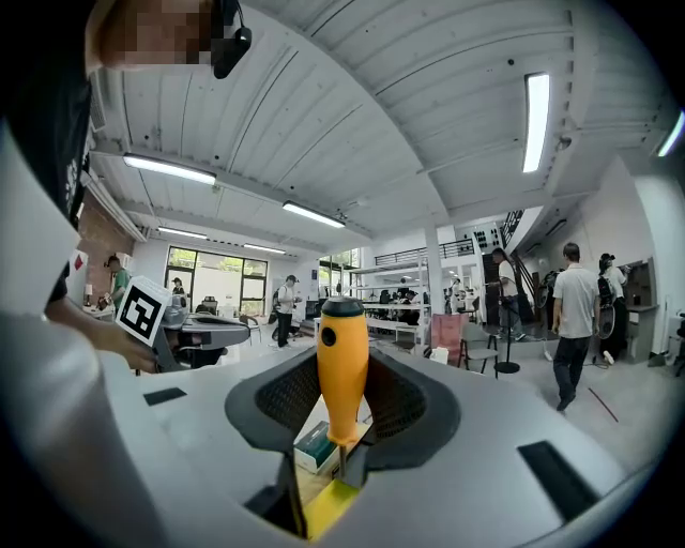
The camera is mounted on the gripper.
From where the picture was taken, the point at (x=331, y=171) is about 207.4 centimeters away.
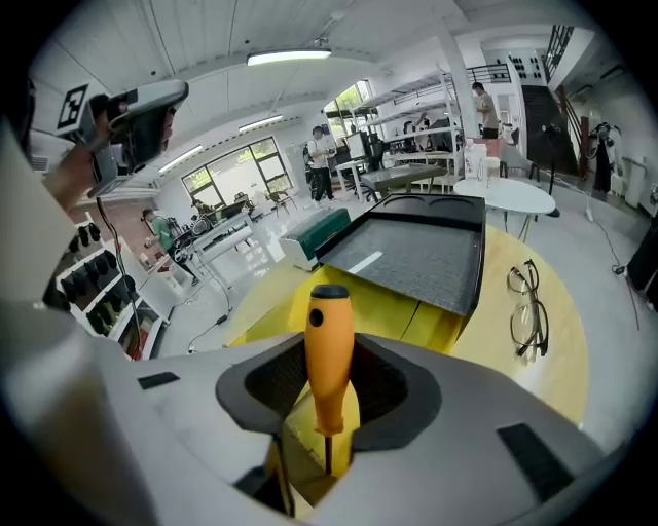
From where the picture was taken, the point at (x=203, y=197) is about 475.2 centimeters away.
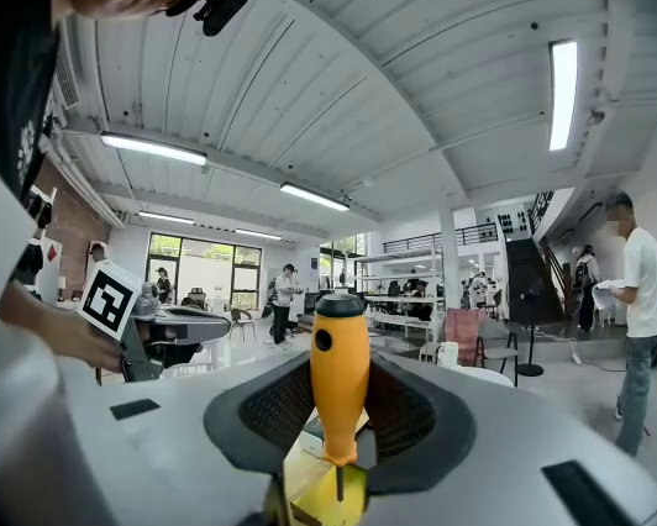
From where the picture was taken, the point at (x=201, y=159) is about 174.3 centimeters away.
